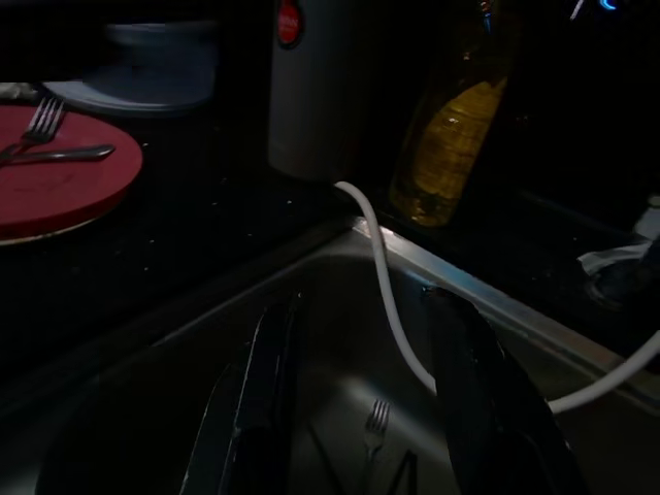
the fork at column 375, row 418 depth estimate (mm) ... 481
point column 422, row 456 depth estimate (mm) ... 456
point column 414, row 273 depth estimate (mm) ... 432
point column 345, row 162 depth estimate (mm) ... 475
point column 378, row 258 depth estimate (mm) ... 430
point column 289, row 288 depth estimate (mm) ... 401
sensor-to-point column 273, row 152 distance (mm) ... 485
